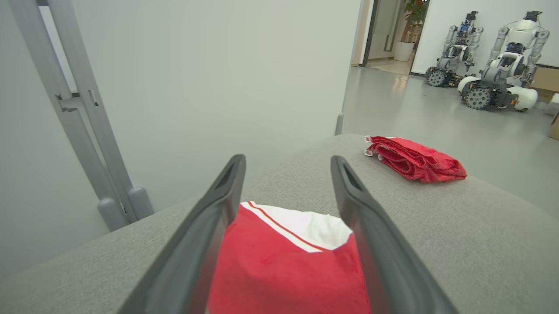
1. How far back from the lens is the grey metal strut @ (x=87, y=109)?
429 millimeters
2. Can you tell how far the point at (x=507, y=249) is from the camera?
288 millimeters
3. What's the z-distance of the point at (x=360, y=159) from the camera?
488 millimeters
